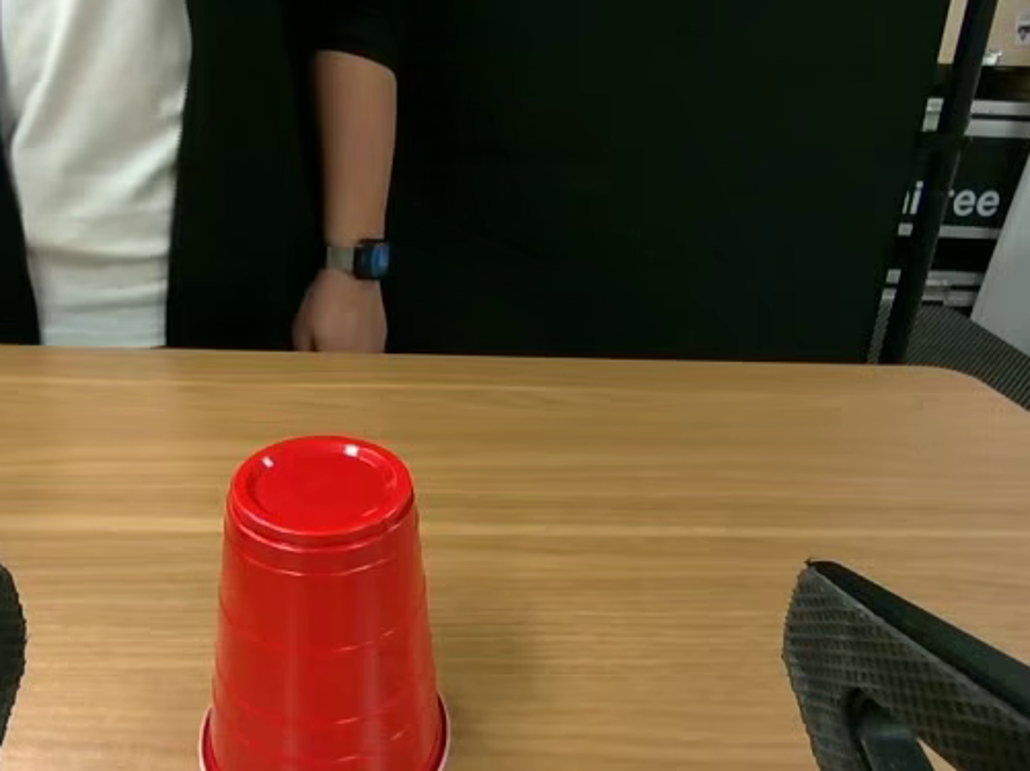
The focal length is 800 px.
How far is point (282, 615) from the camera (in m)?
0.25
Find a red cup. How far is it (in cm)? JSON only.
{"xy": [327, 714], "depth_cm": 25.8}
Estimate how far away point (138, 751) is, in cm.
30.1
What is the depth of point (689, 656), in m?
0.35
